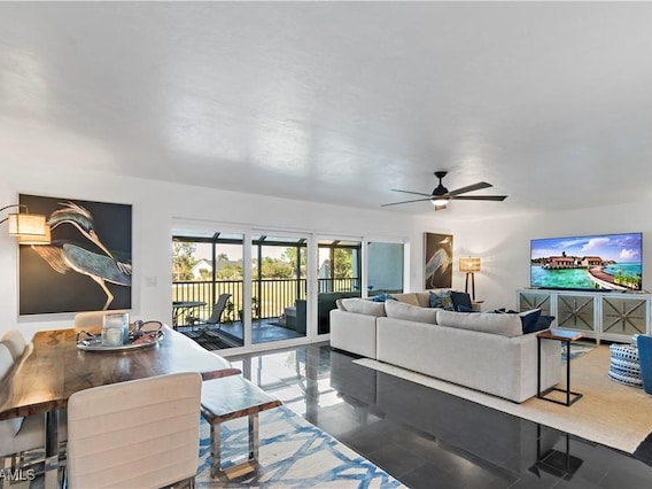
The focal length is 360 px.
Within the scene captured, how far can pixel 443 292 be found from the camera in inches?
286

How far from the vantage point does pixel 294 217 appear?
6001 mm

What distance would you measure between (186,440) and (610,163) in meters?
4.57

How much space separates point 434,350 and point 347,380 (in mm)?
1064

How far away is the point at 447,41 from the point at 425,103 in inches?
26.8

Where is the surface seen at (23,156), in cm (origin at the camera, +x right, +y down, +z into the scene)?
(-305, -88, 362)

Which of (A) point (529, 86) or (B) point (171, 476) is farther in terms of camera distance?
(A) point (529, 86)

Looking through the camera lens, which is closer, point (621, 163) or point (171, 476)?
point (171, 476)

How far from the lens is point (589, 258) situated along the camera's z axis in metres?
6.49

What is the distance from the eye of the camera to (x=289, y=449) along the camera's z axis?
2637mm

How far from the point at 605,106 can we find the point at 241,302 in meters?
4.74

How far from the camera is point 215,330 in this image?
5.42 m

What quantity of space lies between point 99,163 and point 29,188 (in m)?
0.80

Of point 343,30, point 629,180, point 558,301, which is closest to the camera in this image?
point 343,30

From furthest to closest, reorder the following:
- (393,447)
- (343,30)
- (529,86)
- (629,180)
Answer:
(629,180)
(393,447)
(529,86)
(343,30)

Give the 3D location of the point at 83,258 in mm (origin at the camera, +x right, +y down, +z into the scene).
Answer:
(-2803, 166, 4149)

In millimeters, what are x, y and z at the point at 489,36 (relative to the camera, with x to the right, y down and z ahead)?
(761, -970, 1687)

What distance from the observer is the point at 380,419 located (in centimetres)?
314

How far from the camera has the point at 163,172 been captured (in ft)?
14.1

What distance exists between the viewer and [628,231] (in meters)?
6.26

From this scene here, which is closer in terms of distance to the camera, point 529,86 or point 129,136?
point 529,86

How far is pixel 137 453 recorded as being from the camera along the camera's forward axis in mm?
1527

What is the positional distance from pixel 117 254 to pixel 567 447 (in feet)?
15.9
